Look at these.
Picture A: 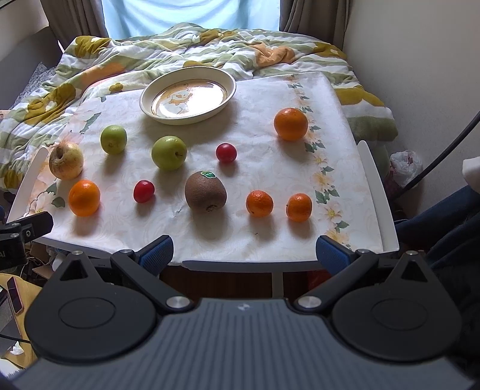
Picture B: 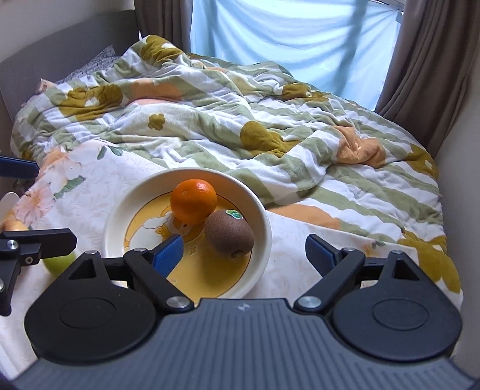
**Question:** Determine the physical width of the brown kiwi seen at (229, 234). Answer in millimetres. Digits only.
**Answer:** 45

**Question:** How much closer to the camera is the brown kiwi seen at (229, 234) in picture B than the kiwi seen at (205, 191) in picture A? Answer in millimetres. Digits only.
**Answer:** 41

